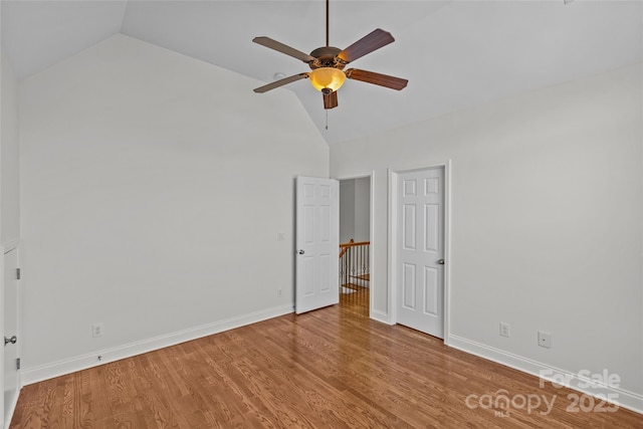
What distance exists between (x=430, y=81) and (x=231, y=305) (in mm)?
3650

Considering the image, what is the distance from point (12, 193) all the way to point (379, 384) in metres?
3.44

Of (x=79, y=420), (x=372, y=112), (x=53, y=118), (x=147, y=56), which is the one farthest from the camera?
(x=372, y=112)

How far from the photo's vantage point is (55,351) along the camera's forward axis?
2.89 m

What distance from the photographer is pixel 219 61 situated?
149 inches

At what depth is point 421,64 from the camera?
3199 millimetres

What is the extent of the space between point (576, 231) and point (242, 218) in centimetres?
363

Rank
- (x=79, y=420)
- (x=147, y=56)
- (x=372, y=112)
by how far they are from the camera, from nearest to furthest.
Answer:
1. (x=79, y=420)
2. (x=147, y=56)
3. (x=372, y=112)

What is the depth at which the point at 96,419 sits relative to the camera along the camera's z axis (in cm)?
229

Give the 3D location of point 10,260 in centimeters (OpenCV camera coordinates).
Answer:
(-235, 35, 231)

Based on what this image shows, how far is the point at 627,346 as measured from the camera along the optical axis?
2424 millimetres

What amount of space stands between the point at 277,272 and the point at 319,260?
2.39 feet

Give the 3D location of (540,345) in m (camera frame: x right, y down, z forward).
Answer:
(2.06, 1.23, 2.87)

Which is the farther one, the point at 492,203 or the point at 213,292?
the point at 213,292

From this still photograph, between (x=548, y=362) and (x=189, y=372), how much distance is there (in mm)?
3382

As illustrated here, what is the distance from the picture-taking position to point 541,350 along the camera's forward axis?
2.87 meters

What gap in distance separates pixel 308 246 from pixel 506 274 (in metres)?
2.66

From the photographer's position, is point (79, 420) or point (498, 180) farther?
point (498, 180)

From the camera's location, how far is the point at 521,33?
2.52 metres

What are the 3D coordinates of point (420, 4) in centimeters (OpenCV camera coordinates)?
(83, -177, 257)

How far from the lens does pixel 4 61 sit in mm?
2166

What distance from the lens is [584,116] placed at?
262cm

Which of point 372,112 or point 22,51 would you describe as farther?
point 372,112
